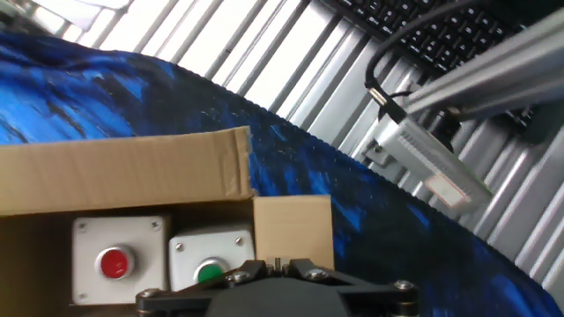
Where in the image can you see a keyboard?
[433,25]

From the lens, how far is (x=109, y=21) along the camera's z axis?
48.9cm

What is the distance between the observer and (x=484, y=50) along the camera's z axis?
0.486 meters

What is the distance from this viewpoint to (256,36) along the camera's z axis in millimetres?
495

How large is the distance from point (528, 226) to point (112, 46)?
21.62 inches

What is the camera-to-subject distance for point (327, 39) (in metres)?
0.497

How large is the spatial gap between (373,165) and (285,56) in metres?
0.171

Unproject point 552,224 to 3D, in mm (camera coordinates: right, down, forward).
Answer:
(323, 84, 484)

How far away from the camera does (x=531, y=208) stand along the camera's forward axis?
48.5 centimetres

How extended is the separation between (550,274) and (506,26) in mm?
305

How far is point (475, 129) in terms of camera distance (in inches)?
19.39

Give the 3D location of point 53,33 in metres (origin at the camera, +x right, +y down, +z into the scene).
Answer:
(-0.280, -0.147, 0.484)

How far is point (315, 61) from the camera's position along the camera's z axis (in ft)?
1.624

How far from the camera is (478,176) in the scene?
48.6 centimetres

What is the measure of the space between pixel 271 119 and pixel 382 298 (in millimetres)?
326
